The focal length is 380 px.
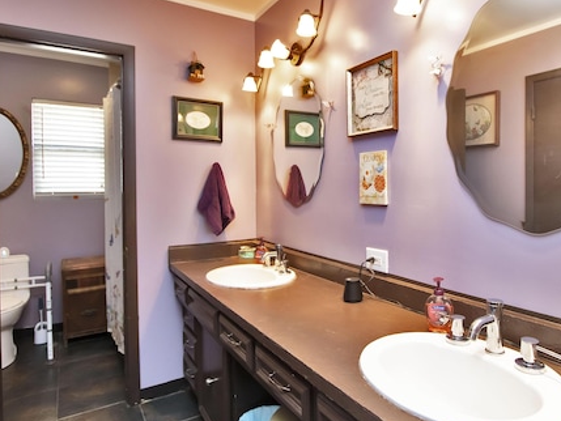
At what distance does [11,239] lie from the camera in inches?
135

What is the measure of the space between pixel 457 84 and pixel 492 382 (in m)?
0.91

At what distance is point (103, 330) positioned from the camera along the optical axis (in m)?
3.44

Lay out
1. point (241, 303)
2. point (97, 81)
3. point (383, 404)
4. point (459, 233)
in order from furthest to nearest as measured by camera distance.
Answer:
1. point (97, 81)
2. point (241, 303)
3. point (459, 233)
4. point (383, 404)

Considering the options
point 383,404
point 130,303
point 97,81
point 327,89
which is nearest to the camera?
point 383,404

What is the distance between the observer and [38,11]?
2.12 meters

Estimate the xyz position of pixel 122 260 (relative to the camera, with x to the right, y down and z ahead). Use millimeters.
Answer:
(-972, 308, 2534)

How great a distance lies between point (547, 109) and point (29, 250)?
3.81m

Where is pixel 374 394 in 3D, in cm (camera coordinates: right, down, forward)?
(21, 40, 84)

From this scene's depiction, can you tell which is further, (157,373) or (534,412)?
(157,373)

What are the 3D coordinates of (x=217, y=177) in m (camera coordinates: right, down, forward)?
(-0.38, -0.22, 2.46)

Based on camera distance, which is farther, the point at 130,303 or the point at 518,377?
the point at 130,303

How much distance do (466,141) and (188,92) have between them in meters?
1.80

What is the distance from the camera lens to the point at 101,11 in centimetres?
224

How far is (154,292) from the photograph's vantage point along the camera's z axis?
2441 mm

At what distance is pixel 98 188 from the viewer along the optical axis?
3.69m

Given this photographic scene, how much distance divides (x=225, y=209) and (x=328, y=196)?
2.68 ft

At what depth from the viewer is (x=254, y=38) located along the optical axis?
2.61 metres

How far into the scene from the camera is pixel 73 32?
2190 mm

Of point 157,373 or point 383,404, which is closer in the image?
point 383,404

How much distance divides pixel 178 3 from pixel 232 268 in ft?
5.46

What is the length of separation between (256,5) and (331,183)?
139 centimetres

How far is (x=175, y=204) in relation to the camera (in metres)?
2.45
